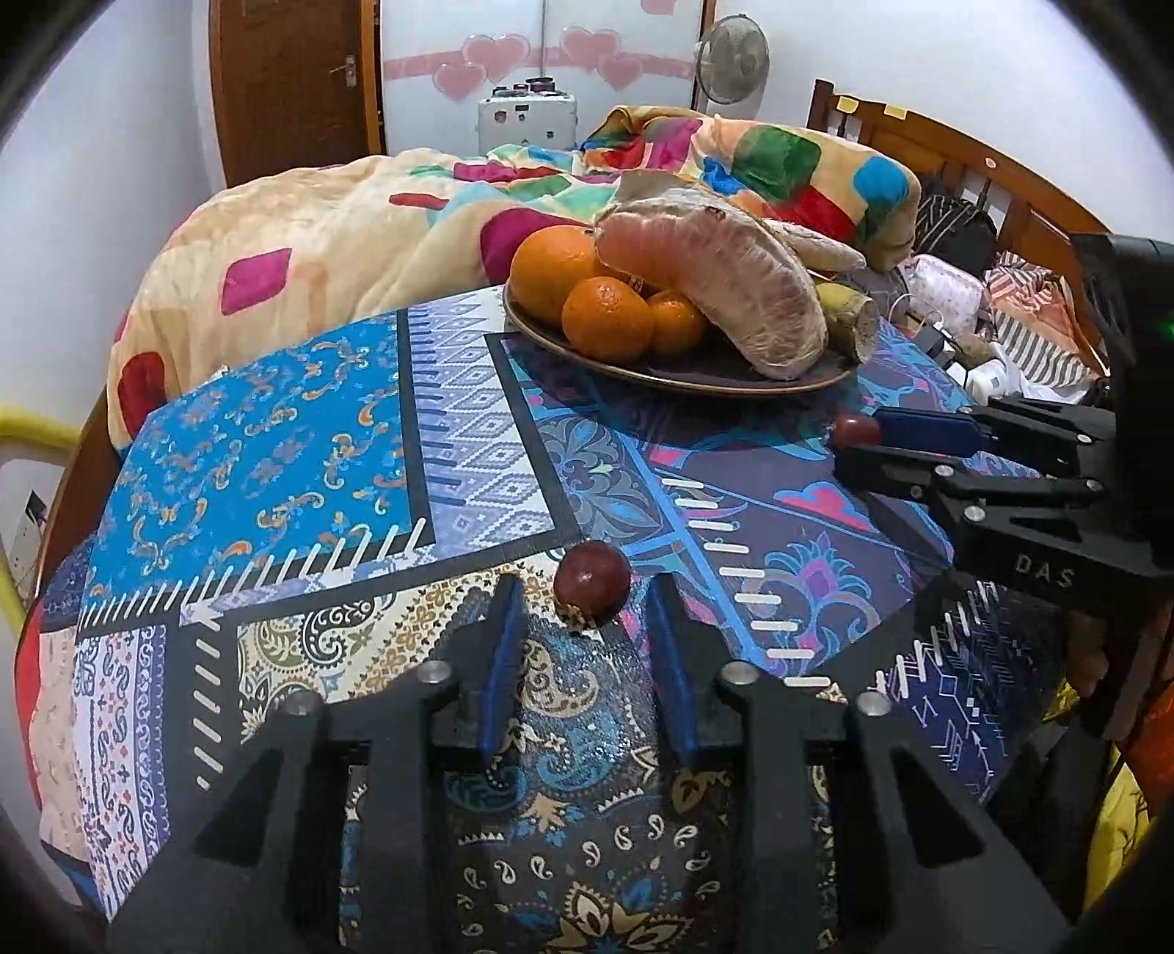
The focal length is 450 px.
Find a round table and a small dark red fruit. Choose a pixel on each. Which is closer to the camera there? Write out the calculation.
Round table: pixel (293, 470), depth ≈ 16.1 cm
Small dark red fruit: pixel (593, 579), depth ≈ 12.1 cm
Compare the depths: 12.1 < 16.1
Answer: small dark red fruit
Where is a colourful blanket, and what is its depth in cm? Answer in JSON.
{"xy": [330, 219], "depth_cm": 42.6}
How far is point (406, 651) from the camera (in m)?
0.12
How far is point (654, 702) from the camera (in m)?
0.11
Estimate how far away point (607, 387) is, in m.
0.20
